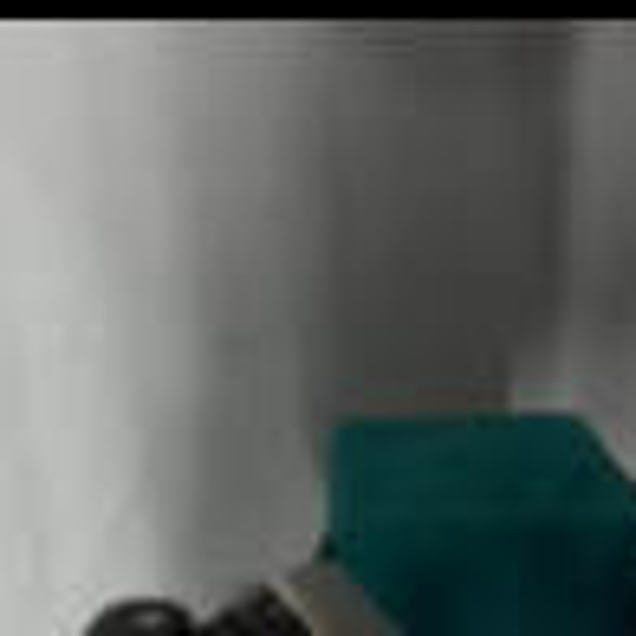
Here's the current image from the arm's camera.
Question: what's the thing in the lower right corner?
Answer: It's a dark teal, box-shaped block.

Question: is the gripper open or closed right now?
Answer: Can't tell, too little of the gripper is in view.

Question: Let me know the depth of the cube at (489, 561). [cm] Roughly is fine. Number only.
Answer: 12

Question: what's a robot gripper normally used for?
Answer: grasping and moving objects

